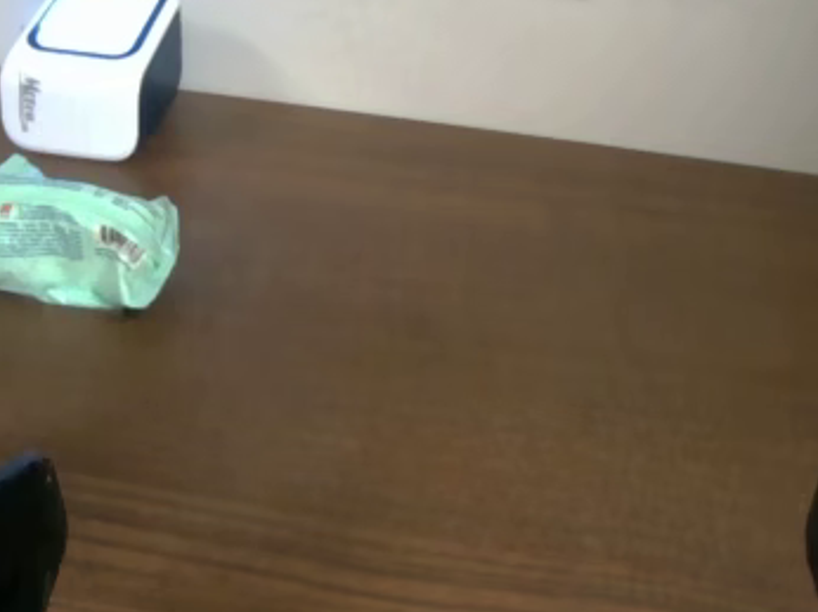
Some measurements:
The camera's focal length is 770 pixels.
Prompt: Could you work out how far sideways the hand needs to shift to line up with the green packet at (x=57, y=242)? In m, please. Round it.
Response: It's 0.18 m to the left.

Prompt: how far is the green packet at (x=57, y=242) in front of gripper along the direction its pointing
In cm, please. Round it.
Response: Roughly 24 cm.

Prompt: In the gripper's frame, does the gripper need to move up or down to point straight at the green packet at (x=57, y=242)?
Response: Move the gripper down.

